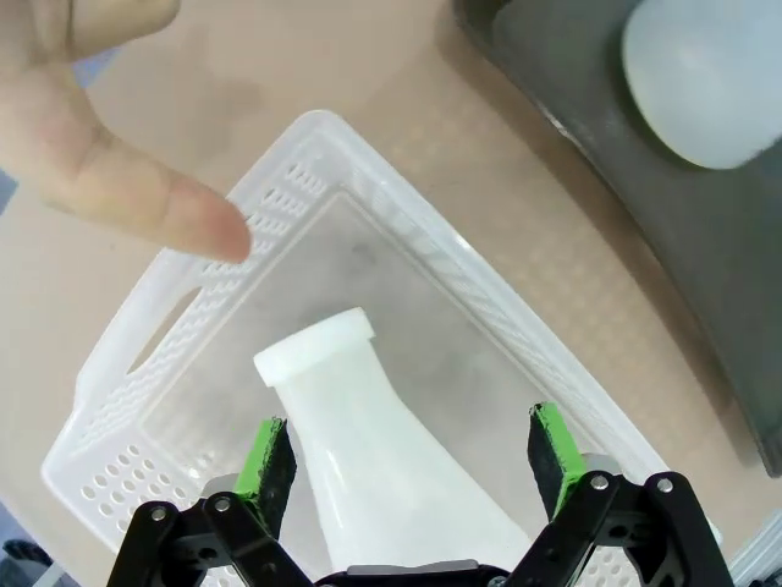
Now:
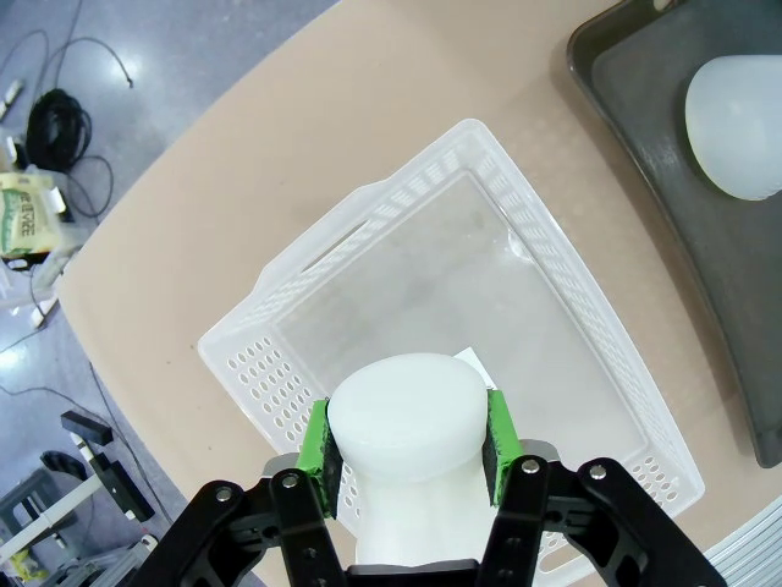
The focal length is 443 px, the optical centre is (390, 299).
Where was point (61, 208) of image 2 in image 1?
out of view
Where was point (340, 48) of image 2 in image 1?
[166, 62]
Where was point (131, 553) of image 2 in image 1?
out of view
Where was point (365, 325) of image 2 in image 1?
[247, 417]
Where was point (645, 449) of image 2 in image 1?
hidden
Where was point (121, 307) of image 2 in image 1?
out of view
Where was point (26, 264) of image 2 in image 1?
out of view
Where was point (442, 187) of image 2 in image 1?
[311, 219]
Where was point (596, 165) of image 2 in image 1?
[518, 154]
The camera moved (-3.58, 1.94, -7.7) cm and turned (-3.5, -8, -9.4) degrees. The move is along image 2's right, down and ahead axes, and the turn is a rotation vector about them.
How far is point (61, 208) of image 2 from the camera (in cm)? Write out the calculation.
Match in image 1: out of view, so can't triangulate
Depth ≈ 121.6 cm
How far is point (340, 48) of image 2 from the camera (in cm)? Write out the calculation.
Match in image 1: (166, 62)
Lens distortion: too large to triangulate
Depth ≈ 28.0 cm
